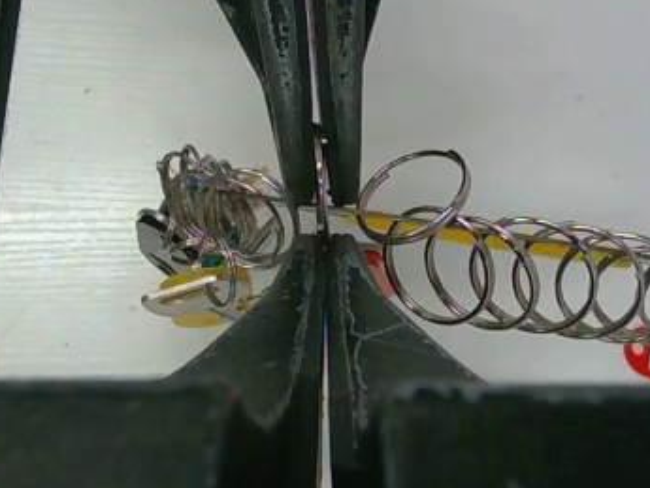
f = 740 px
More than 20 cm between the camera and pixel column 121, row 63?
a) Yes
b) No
a) Yes
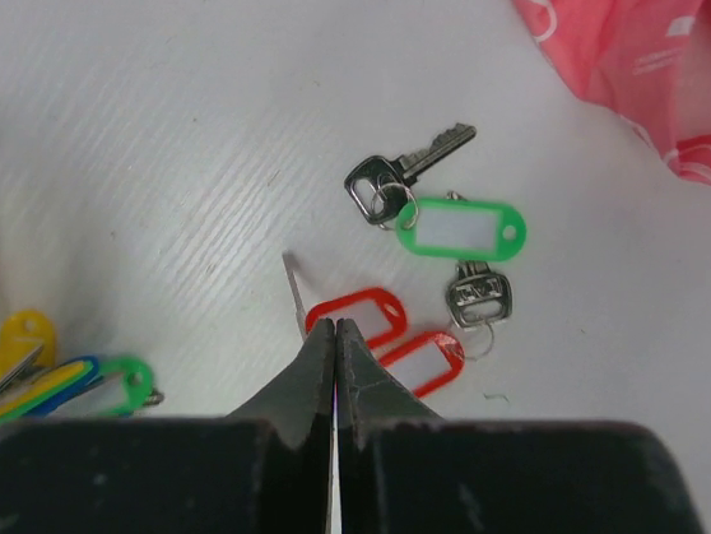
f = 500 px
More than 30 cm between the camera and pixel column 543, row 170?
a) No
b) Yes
a) No
